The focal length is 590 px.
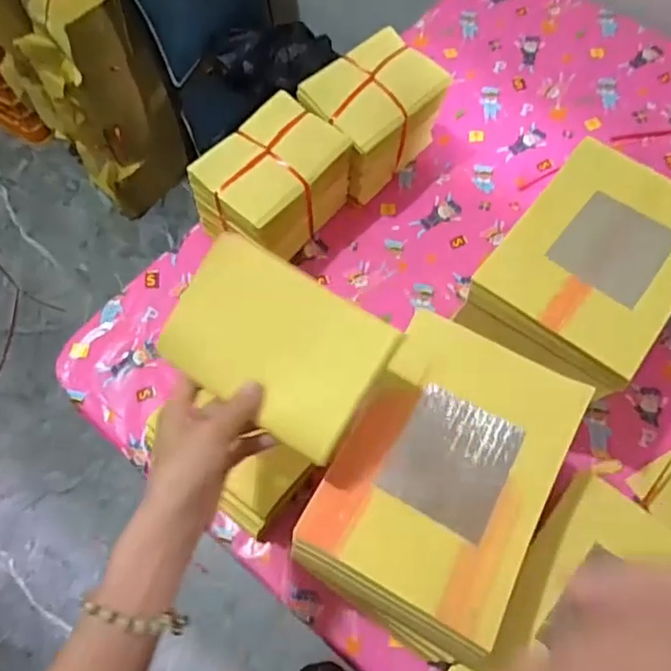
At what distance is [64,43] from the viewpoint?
1.251m

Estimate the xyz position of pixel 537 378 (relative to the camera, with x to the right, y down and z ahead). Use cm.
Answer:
(16.5, 3.5, 48.3)

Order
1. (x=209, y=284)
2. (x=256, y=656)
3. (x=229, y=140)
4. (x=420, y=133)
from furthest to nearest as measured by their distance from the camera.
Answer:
1. (x=256, y=656)
2. (x=420, y=133)
3. (x=229, y=140)
4. (x=209, y=284)

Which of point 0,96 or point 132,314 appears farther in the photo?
point 0,96

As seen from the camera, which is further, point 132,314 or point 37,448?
point 37,448

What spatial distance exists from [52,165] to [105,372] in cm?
131.3

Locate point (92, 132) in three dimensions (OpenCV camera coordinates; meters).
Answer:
(-0.598, -0.500, 1.449)

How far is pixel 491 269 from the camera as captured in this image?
55.3 centimetres

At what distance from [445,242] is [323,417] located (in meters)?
0.428

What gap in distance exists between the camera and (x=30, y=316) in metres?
1.552

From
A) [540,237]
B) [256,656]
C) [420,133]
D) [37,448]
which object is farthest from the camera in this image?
[37,448]

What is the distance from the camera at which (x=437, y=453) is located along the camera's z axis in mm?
487

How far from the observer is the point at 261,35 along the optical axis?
127.6 centimetres

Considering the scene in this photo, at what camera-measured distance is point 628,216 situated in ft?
1.898

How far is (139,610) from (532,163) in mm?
750

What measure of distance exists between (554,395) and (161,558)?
32.3 cm

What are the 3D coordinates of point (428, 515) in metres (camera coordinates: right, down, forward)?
(0.073, 0.142, 0.464)

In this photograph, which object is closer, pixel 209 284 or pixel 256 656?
pixel 209 284

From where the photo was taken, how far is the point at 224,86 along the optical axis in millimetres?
1286

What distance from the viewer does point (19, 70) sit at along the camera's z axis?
1.501 metres

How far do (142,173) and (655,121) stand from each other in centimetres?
124.1

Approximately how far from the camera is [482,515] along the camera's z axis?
46.3 cm

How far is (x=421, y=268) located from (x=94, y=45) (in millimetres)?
966
